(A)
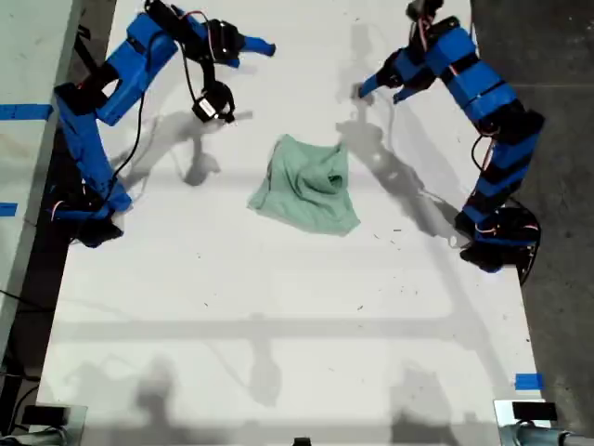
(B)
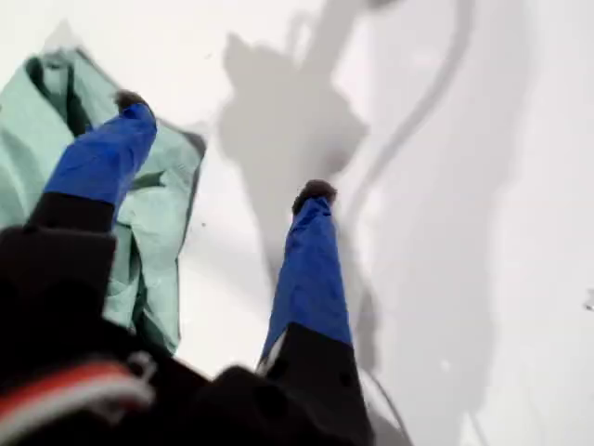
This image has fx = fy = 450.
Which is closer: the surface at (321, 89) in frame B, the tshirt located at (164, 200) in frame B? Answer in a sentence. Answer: The closer one is the surface at (321, 89) in frame B.
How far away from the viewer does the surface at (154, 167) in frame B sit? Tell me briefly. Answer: Looks like 30.4 cm.
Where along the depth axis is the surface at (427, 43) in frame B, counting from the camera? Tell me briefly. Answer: Around 24.4 cm.
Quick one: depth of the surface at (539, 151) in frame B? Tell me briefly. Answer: Depth: 24.7 cm.
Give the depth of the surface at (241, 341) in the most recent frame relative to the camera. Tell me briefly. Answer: Close to 34.7 cm.
